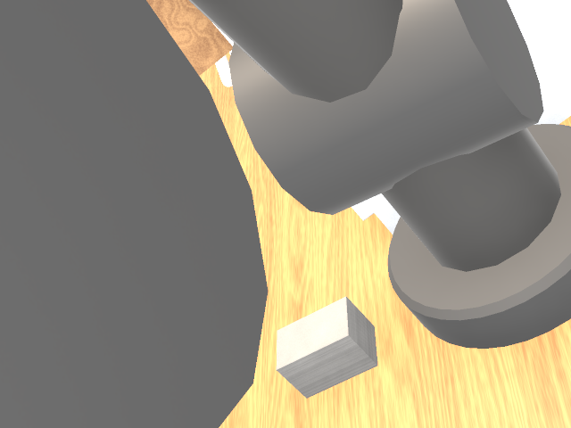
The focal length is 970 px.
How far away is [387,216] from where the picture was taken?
2.075 ft

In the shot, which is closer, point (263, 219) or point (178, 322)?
point (178, 322)

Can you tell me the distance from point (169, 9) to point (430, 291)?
0.218 m

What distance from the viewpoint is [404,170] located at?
476 mm

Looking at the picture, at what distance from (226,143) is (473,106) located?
246mm

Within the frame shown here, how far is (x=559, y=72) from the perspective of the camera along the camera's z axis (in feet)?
1.981

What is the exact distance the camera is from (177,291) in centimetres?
17.8

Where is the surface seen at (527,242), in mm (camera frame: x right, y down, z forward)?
(128, 15, 514)

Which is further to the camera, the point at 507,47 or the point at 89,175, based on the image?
the point at 507,47

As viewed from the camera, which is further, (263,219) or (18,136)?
(263,219)

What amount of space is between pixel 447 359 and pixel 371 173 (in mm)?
135

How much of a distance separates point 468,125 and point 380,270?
0.671 feet

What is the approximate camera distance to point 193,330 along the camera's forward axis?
17.8 cm

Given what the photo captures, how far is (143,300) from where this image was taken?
16.9 centimetres

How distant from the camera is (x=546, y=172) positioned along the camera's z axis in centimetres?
51.7

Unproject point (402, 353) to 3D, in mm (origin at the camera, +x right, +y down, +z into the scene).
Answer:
(69, 82, 572)

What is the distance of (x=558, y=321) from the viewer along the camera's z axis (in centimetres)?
50.7
